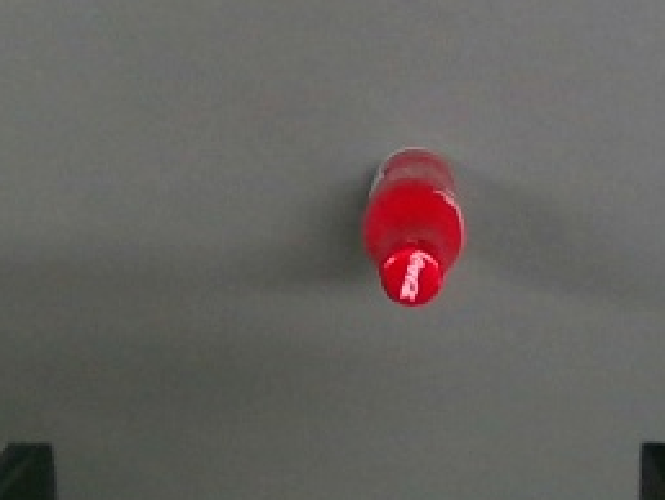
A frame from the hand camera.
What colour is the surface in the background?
Grey
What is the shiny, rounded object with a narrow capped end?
A bottle
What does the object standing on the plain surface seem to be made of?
Plastic
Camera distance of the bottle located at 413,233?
about 45.5cm
